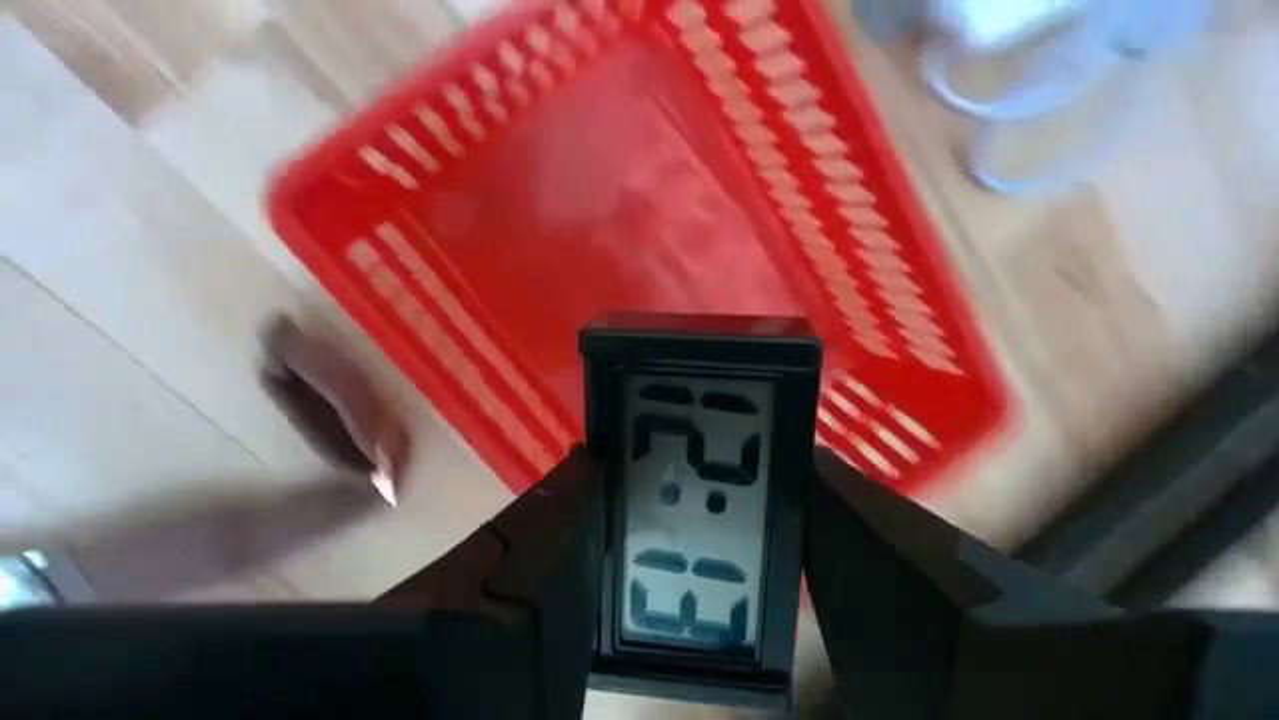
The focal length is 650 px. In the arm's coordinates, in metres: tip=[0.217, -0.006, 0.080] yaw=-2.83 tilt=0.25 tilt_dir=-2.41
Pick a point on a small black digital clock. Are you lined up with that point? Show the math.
Small black digital clock: pixel (704, 381)
Where the gripper would land: (704, 476)
Error right in the image ≈ -0.004 m
Error up in the image ≈ 0.020 m
Image right, in the arm's axes = (cos(yaw), sin(yaw)) = (cos(-2.83), sin(-2.83)) = (-0.952, -0.307)
Image up, in the arm's axes = (-sin(yaw), cos(yaw)) = (0.307, -0.952)
Move = error right · image right + error up · image up = -0.004 · (-0.952, -0.307) + 0.020 · (0.307, -0.952) = (0.010, -0.018) m
Target = tip + move = (0.217, -0.006) + (0.010, -0.018) = (0.227, -0.024) m
Distance to move = √(0.010² + (-0.018)²) = 0.021 m
Lined up (within 0.02 m)? 0.021 ≥ 0.02, so no
